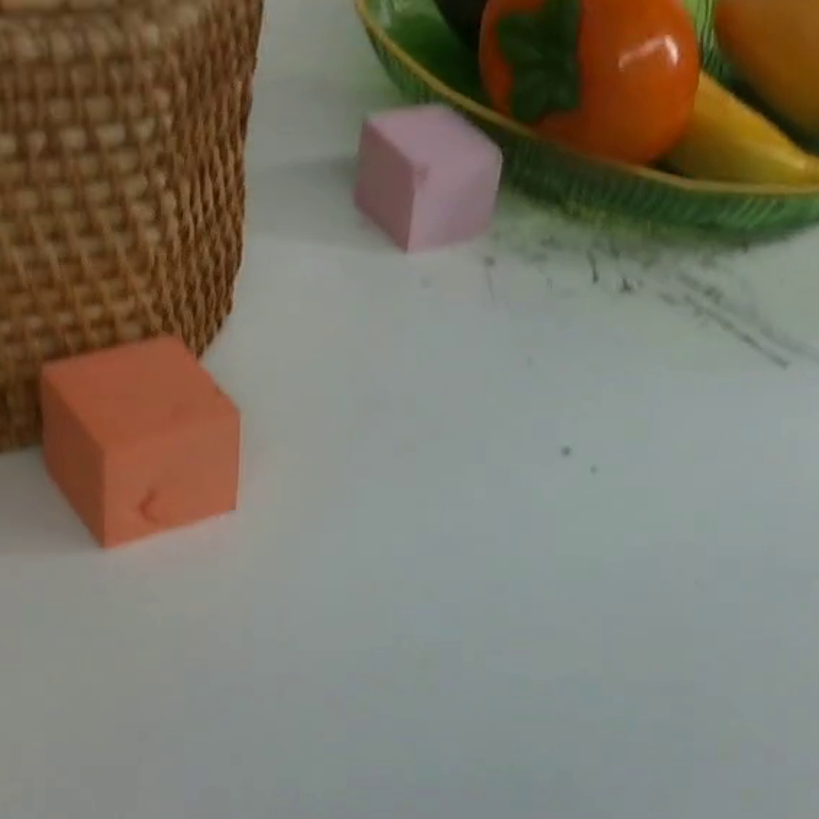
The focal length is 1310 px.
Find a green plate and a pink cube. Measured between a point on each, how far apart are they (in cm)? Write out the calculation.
Green plate: pixel (593, 186), depth ~ 46.1 cm
Pink cube: pixel (425, 193), depth ~ 43.3 cm
Gap in the image plane ~ 5.8 cm
Depth gap = 46.1 - 43.3 = 2.8 cm
Distance = sqrt(gap in the image plane**2 + depth gap**2) = sqrt(5.8**2 + 2.8**2) = 6.4 cm
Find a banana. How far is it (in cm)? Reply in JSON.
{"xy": [735, 147], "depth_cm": 47.3}
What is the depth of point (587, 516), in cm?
37.5
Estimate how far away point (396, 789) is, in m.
0.30
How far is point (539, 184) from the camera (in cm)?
47.1
